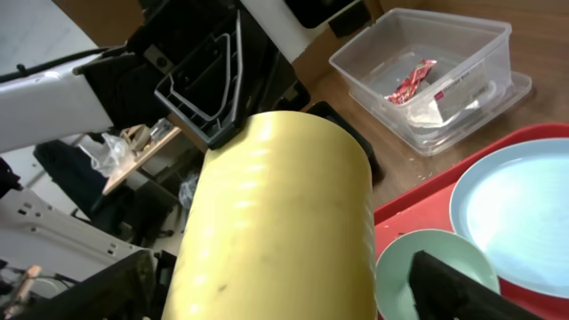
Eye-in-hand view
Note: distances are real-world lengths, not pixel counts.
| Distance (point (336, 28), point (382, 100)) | 30.3 cm |
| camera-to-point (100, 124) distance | 24.1 cm |
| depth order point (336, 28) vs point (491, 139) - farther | Point (491, 139) |
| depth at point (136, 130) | 184.4 cm |
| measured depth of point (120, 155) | 188.7 cm |
